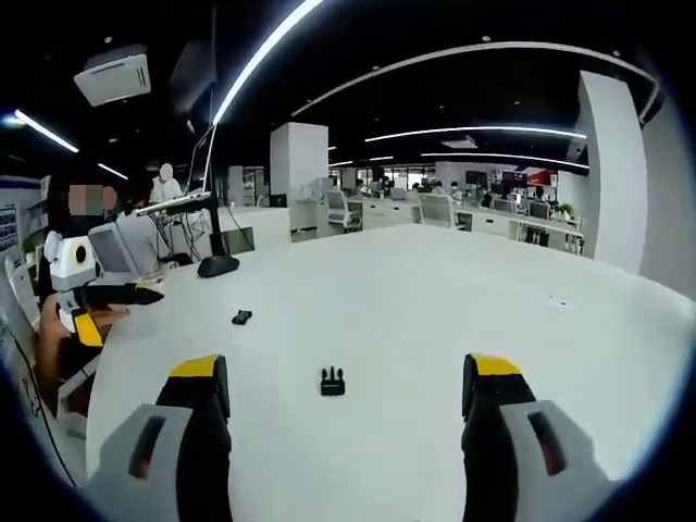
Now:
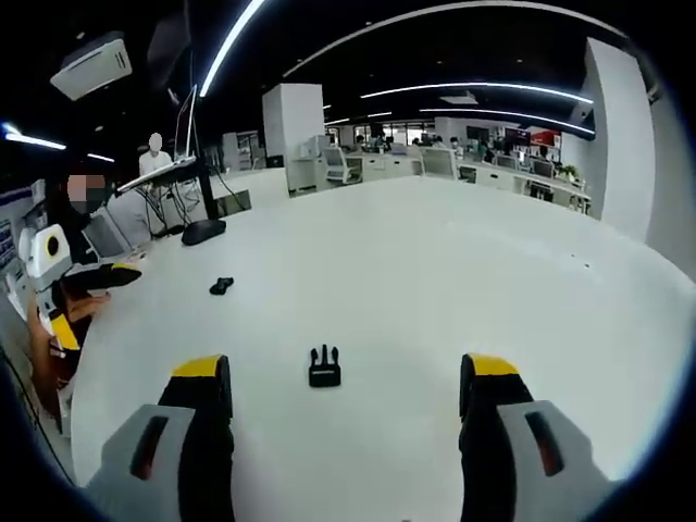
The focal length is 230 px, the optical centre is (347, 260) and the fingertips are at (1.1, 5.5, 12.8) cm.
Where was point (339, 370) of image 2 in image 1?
[344, 385]
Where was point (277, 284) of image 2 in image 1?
[290, 319]
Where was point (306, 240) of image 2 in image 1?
[313, 284]
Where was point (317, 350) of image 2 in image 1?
[326, 370]
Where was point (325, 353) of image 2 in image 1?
[333, 373]
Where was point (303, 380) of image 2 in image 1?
[315, 392]
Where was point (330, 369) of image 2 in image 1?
[336, 383]
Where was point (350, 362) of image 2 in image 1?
[355, 379]
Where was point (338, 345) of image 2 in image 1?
[343, 367]
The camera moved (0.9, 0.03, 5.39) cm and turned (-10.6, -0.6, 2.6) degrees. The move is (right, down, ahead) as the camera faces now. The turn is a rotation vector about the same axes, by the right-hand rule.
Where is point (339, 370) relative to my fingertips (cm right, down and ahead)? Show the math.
Same point in image 1: (344, 385)
Lens distortion: too large to triangulate
Depth by eye ≈ 13.8 cm
Right of the camera ≈ -0.5 cm
Down from the camera ≈ 7.2 cm
From the fingertips = (right, down, depth) - fingertips = (-0.5, 7.2, 13.8) - (1.1, 5.5, 12.8) = (-1.6, 1.7, 1.0) cm
Between the fingers? maybe
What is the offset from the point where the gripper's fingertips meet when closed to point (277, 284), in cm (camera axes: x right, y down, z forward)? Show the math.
Same point in image 1: (290, 319)
Lens distortion: small
Corrected for the turn = (290, 319) rotated by (10.6, 0.6, -2.6) degrees = (296, 278)
Parallax in x = 296 - 277 = 19 px
Pixels from centre = 296 - 347 = -51 px
Depth = (focal length × move right - pixels from centre × move ahead) / parallax = (230 × 0.9 - (-51) × 5.39) / 19 = (207 - (-274.89)) / 19 = 481.89 / 19 = 25.4 cm
Right of the camera ≈ -8.0 cm
Down from the camera ≈ 2.7 cm
From the fingertips = (right, down, depth) - fingertips = (-8.0, 2.7, 25.4) - (1.1, 5.5, 12.8) = (-9.1, -2.8, 12.6) cm
Between the fingers? no
